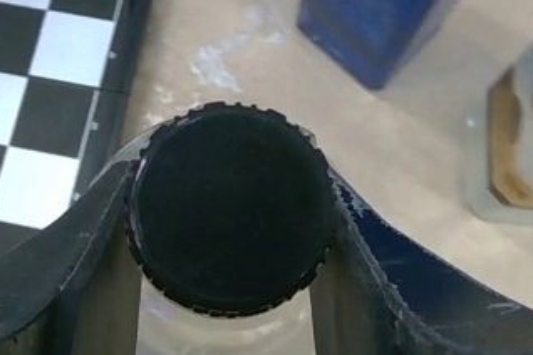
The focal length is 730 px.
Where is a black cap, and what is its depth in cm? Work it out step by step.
Location: (232, 205)
Opposite edges: (210, 314), (251, 109)
Apparent span = sqrt((251 - 210)**2 + (314 - 109)**2) = 209 px
Actual span ~ 3.0 cm
Depth = focal length * actual span / apparent span = 730 * 3.0 / 209 = 10.5 cm
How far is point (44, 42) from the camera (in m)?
0.366
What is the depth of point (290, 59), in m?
0.384
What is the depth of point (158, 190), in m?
0.106
